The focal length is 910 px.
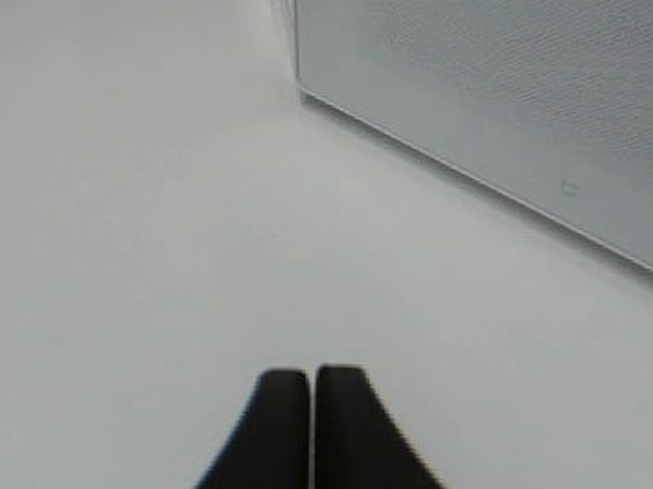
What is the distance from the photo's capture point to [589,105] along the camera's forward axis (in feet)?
1.255

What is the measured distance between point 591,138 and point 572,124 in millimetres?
10

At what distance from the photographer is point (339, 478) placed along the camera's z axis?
92 mm

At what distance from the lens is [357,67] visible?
0.476 meters

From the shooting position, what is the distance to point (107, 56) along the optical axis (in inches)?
21.92

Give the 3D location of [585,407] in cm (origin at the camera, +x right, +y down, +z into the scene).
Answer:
(11.0, 6.9, 39.4)

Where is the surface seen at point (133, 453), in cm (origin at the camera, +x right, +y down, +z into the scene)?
(-8.1, 8.7, 38.5)

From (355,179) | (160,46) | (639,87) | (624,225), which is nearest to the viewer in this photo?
(639,87)

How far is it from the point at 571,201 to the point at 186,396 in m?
0.199

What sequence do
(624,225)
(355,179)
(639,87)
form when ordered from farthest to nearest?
1. (355,179)
2. (624,225)
3. (639,87)

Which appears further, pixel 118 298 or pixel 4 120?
pixel 4 120

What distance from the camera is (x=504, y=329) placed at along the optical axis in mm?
420

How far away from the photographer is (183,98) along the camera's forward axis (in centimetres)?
53.0

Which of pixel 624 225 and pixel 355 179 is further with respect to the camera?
pixel 355 179

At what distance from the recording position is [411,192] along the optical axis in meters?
0.475

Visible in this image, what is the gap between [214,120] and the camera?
1.693 ft

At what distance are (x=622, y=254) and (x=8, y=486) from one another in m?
0.292

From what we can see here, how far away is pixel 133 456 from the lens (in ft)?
1.260

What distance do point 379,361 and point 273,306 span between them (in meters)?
0.058

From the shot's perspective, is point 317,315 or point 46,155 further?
point 46,155

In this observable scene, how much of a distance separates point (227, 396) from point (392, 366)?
7.4 centimetres

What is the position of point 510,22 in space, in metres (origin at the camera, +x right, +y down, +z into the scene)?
(0.077, -0.093, 0.378)

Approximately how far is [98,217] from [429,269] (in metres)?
0.173
